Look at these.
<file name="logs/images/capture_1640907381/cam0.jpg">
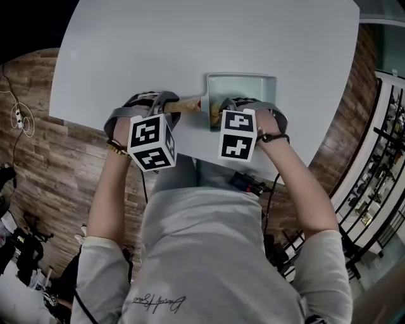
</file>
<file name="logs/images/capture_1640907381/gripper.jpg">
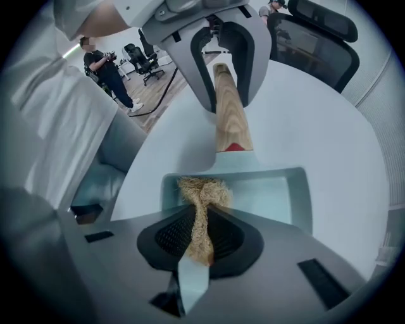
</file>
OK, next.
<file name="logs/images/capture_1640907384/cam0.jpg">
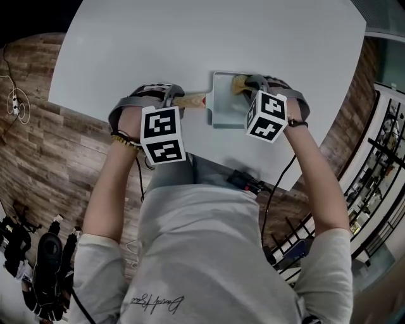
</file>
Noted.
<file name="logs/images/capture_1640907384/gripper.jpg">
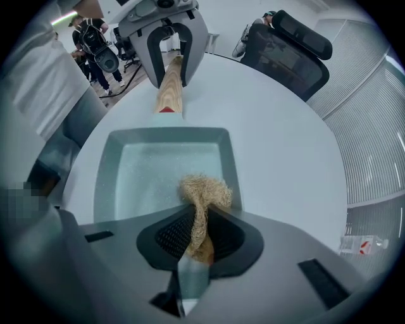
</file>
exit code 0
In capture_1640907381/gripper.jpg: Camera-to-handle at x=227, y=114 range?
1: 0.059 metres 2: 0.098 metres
2: 0.098 metres

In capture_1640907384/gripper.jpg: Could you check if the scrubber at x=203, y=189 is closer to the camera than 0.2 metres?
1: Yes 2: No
1: Yes

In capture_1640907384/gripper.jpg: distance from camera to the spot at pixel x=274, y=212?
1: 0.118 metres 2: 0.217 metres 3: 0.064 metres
1: 0.118 metres

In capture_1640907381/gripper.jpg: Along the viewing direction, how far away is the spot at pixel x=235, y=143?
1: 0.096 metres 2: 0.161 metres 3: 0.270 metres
1: 0.096 metres

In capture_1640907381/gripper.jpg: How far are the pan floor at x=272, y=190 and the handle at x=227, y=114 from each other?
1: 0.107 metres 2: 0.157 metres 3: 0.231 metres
1: 0.107 metres

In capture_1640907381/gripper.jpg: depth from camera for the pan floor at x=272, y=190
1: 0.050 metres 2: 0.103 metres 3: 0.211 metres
2: 0.103 metres

